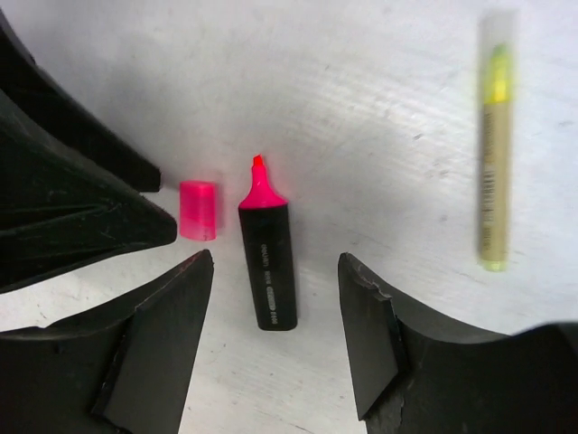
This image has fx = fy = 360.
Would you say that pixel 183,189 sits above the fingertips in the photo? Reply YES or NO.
YES
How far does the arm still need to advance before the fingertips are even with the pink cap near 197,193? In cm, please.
5.2
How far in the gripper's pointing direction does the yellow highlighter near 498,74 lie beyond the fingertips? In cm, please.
7.7
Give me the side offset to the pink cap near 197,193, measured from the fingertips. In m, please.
left by 0.044
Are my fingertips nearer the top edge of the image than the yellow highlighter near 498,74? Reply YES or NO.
NO
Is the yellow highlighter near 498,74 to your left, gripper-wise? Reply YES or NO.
NO
